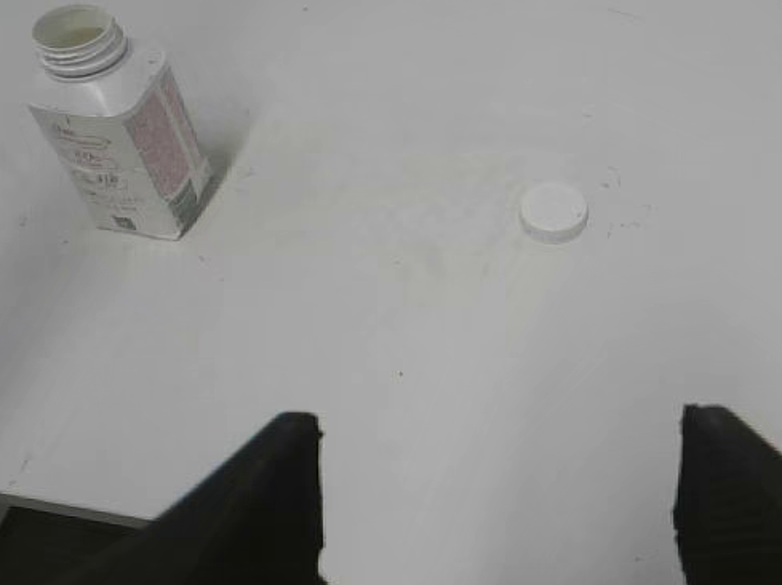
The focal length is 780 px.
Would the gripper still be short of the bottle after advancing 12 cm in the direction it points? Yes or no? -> yes
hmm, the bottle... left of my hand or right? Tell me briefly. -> Left, that's it.
